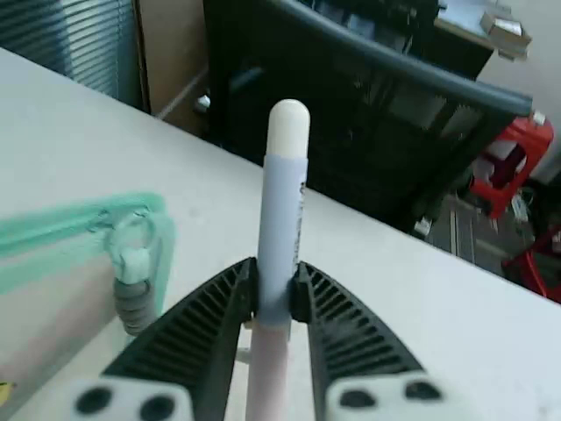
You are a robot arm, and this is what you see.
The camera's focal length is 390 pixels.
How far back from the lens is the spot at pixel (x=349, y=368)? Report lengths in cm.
8.3 cm.
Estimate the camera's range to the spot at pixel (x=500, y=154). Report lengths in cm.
205.3 cm.
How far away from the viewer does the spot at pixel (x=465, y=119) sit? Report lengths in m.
0.533 m.
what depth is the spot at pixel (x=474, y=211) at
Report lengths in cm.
205.0 cm.
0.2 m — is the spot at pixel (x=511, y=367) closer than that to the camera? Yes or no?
No.
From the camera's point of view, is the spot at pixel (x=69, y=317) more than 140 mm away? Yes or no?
Yes.
